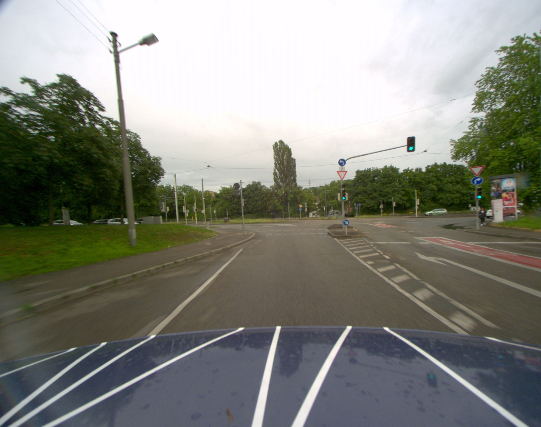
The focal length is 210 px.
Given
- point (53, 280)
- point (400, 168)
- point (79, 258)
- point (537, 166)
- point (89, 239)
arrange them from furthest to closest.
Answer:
point (400, 168)
point (537, 166)
point (89, 239)
point (79, 258)
point (53, 280)

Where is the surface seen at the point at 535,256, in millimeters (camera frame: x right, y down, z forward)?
(9225, 1508, 6842)

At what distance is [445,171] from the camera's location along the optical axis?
176ft

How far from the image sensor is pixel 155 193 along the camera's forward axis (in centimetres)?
1938

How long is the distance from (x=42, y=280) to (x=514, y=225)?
24.8 m

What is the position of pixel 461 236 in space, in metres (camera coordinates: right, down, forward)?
(12.43, 1.48, 13.00)

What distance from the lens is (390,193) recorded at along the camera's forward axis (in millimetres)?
51824

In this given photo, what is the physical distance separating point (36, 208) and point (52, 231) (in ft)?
18.2

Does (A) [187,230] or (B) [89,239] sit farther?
(A) [187,230]

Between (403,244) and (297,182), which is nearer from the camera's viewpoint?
(403,244)

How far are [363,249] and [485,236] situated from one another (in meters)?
9.68

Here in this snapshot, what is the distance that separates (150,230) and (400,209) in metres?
59.9

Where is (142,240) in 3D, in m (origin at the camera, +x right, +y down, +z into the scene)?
(-6.81, 1.45, 11.40)

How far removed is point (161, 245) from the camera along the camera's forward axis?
1136 centimetres

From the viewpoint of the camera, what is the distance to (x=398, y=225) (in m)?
22.2

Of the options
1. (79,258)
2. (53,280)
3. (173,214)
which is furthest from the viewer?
(173,214)

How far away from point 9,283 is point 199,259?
191 inches

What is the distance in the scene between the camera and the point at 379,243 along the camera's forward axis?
11.3m

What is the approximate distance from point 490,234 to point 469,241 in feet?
10.8

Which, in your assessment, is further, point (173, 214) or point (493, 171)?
point (173, 214)

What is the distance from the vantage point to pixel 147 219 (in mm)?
23908

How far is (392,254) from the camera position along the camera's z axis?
27.0ft

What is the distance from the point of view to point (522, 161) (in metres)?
17.8
